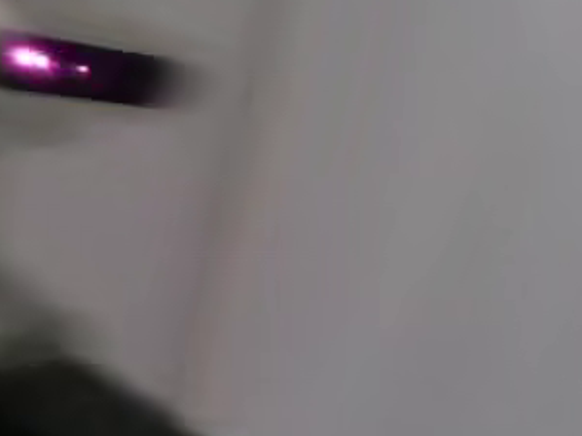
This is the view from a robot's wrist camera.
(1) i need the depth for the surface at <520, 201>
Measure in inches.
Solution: approx. 24.8 in
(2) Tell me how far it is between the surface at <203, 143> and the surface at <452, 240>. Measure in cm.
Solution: approx. 23.6 cm
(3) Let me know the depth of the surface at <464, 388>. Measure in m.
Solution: approx. 0.637 m
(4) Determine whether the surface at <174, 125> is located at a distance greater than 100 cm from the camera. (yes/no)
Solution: no
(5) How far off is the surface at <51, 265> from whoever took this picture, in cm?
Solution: approx. 78.5 cm
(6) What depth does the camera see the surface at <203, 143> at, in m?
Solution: approx. 0.834 m
